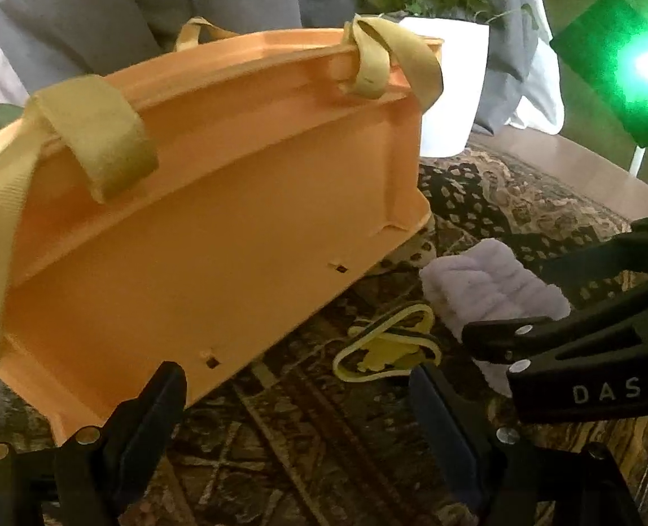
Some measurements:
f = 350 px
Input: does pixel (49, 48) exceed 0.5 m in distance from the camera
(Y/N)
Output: N
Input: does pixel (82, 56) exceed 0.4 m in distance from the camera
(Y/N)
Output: N
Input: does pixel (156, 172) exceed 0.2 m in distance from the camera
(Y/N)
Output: N
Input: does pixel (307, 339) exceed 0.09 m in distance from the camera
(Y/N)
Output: Y
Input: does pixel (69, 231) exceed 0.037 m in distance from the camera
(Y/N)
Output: Y
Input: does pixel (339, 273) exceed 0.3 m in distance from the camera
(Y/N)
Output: N
